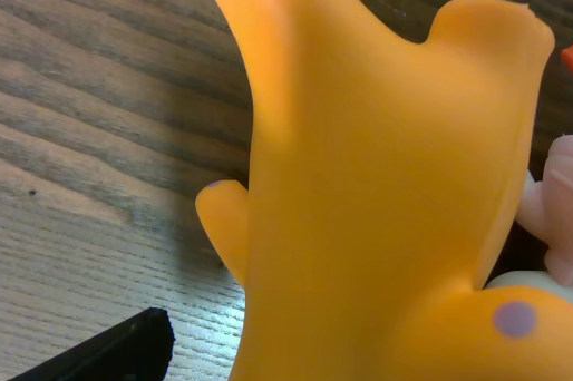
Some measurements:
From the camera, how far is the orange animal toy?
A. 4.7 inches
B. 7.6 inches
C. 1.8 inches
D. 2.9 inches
D
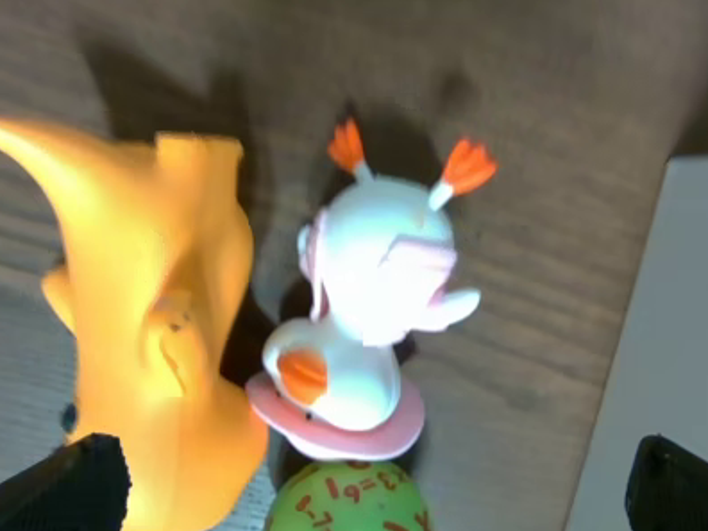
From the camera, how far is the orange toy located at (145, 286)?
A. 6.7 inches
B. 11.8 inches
A
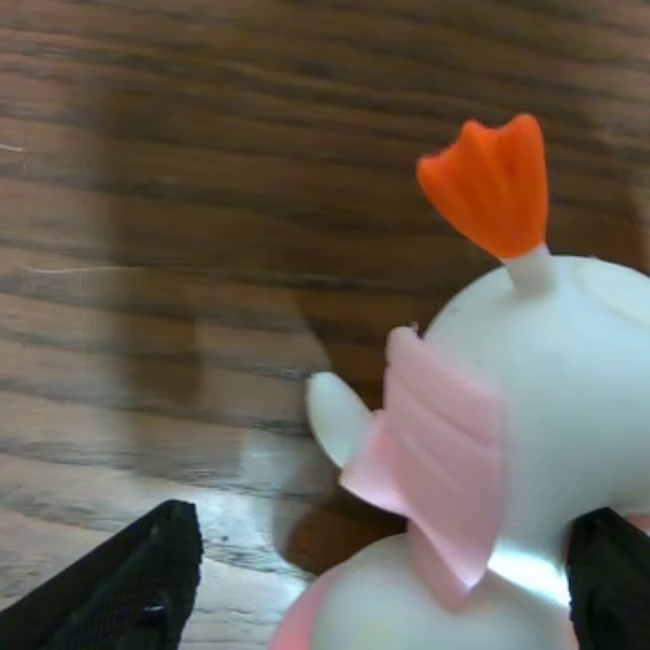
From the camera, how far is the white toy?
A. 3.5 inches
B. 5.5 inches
A
